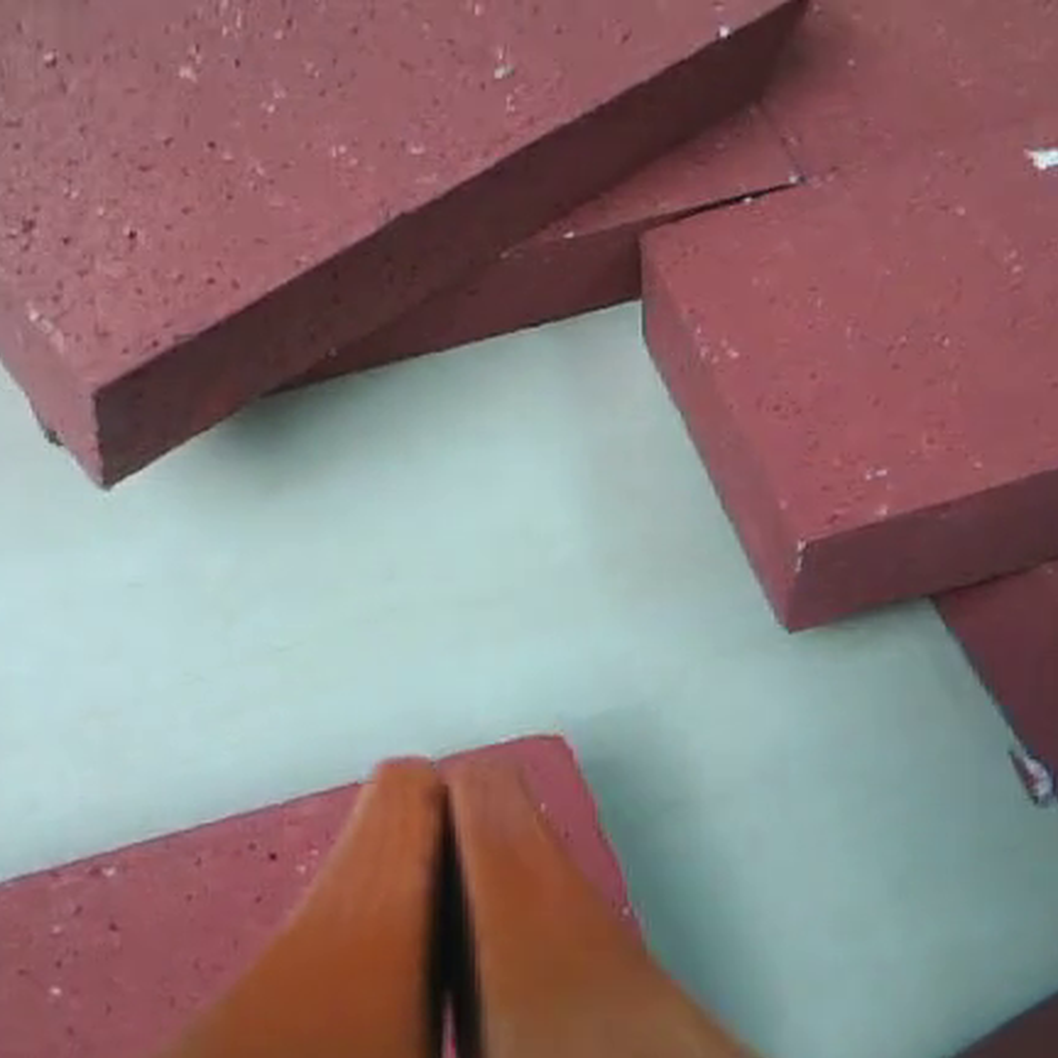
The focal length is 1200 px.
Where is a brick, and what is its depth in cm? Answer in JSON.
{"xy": [951, 385], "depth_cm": 31.0}
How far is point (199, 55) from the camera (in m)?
0.274
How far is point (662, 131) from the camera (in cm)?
34.5
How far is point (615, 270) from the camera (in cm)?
37.6
